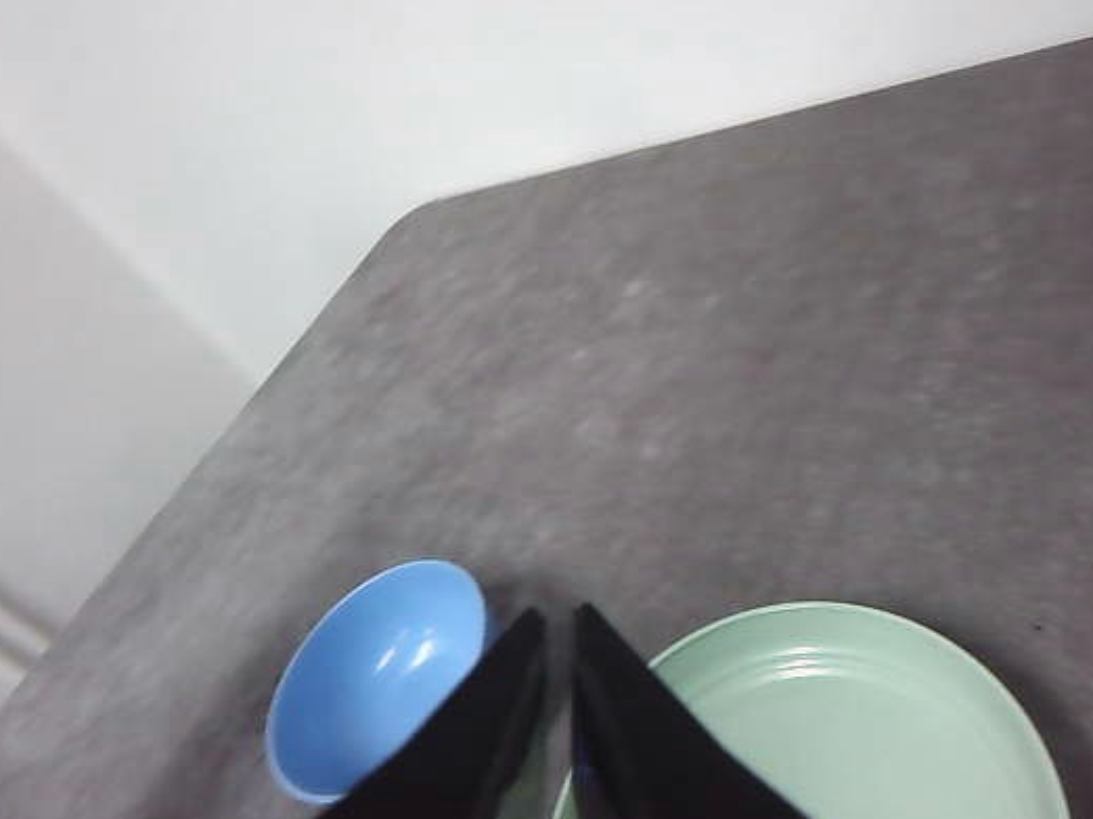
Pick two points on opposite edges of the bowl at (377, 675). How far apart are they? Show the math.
Actual size: about 13.6 cm
Opposite edges: (272, 771), (469, 574)
Size in pixels = sqrt((469 - 272)^2 + (771 - 574)^2) = 279 px
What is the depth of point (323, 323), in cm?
97.8
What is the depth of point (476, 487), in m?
0.64
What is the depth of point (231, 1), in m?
0.94
